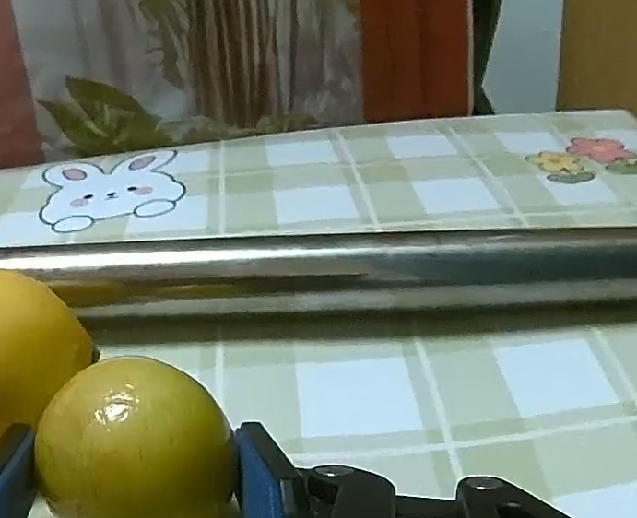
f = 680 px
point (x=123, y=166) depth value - 14.3 inches
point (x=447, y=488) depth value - 7.0 inches
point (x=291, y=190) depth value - 13.0 inches
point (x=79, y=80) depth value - 21.7 inches
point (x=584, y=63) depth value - 17.7 inches
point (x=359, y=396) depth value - 8.2 inches
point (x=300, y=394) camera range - 8.2 inches
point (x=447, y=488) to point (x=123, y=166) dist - 10.2 inches
